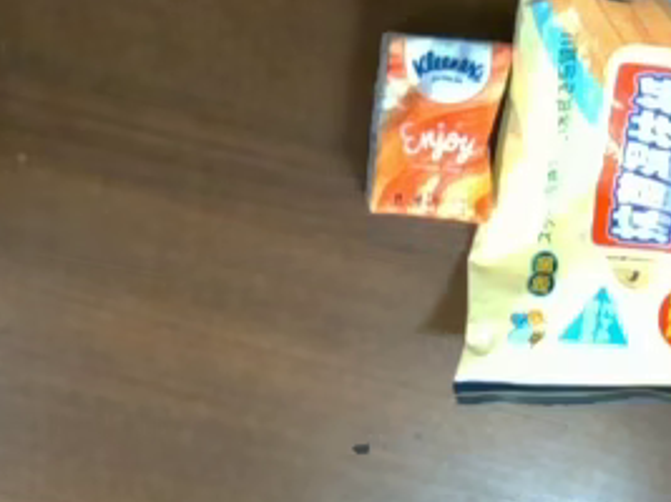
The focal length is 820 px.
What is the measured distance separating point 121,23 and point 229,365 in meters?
0.160

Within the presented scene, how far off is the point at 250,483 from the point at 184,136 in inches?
6.64

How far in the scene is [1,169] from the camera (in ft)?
1.154

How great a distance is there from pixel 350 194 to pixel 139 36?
0.374 feet

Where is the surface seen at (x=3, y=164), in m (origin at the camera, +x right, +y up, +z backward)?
(-0.144, 0.038, -0.351)

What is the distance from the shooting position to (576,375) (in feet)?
1.182

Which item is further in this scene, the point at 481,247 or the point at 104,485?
the point at 104,485

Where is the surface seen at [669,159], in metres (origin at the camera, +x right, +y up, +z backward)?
(0.141, 0.039, -0.343)

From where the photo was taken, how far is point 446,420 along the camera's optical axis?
0.396 meters

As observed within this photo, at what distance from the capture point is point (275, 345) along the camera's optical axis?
38.1cm

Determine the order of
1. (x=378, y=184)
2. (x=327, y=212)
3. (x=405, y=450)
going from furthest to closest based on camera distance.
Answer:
(x=405, y=450) > (x=327, y=212) > (x=378, y=184)

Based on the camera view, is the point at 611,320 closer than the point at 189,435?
Yes

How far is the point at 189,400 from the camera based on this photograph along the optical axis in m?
0.384

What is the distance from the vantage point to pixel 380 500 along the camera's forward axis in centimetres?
40.3

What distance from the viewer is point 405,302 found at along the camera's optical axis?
0.380 meters

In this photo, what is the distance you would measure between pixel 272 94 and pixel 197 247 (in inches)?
3.00

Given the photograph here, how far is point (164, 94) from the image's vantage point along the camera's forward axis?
35.0 centimetres

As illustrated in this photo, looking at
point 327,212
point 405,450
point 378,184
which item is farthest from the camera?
point 405,450

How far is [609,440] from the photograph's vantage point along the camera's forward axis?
40.6 centimetres

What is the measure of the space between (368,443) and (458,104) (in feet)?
0.554

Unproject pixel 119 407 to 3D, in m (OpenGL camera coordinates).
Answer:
(-0.101, -0.073, -0.382)

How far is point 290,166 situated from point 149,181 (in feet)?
0.204
